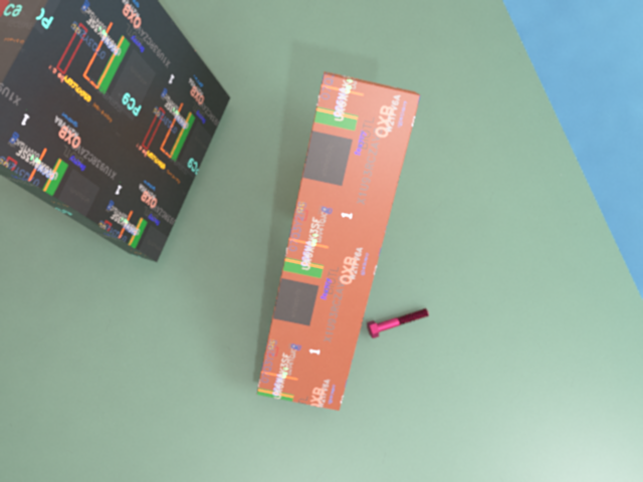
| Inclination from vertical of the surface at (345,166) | 58 deg |
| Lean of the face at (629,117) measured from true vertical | 0 deg |
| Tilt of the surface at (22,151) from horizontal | 66 deg |
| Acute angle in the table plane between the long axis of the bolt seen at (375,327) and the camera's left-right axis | 18 deg |
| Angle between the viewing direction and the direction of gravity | 15 deg |
